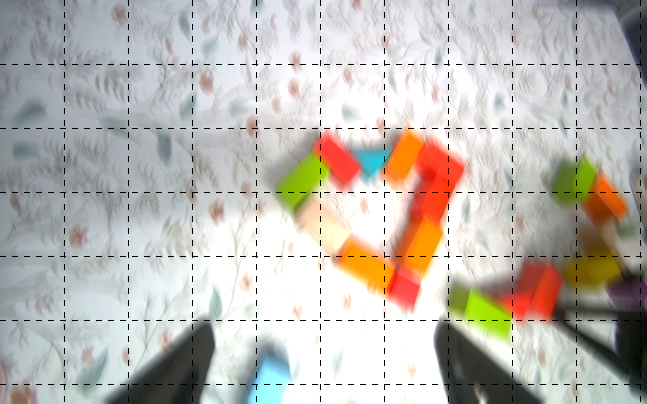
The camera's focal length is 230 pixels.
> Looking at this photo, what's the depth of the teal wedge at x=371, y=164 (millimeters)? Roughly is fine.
Approx. 271 mm
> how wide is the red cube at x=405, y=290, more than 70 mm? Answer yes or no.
No
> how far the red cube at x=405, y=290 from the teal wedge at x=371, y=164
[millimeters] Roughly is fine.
Approx. 138 mm
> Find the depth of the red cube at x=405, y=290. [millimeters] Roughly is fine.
Approx. 245 mm
